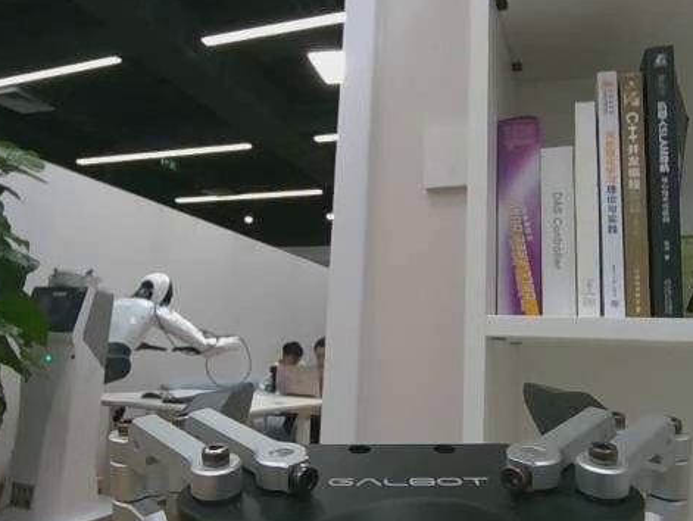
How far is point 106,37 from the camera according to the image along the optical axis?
468.2 centimetres

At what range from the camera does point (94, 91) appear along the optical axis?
20.022 ft

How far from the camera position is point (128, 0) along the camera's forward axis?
414.2 cm

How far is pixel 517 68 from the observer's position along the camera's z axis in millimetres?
712

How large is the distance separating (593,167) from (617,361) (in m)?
0.255

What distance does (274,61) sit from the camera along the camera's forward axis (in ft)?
17.896

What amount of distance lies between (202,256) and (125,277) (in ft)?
2.709

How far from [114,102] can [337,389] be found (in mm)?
6370

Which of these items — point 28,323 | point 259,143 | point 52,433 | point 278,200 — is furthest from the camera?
point 278,200

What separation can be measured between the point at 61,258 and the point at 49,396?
1.660m

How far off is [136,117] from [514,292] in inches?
269.22

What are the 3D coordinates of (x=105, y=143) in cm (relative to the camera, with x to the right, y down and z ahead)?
(-290.2, -140.7, 696.8)

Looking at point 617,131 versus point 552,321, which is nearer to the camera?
point 552,321

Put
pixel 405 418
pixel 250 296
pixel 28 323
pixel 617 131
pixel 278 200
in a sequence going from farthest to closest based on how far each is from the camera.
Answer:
pixel 278 200
pixel 250 296
pixel 28 323
pixel 405 418
pixel 617 131

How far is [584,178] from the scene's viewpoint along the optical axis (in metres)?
0.532

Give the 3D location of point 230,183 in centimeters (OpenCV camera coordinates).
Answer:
(-141.3, -93.7, 702.2)

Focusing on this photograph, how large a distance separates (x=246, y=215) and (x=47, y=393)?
4.759m

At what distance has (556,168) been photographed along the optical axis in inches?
21.59

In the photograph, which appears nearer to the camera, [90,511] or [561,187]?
[561,187]

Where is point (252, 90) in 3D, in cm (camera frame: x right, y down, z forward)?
(-89.4, -160.7, 546.9)

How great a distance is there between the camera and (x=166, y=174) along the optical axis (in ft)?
23.845

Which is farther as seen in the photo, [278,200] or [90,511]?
[278,200]

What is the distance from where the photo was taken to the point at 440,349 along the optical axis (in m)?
0.750
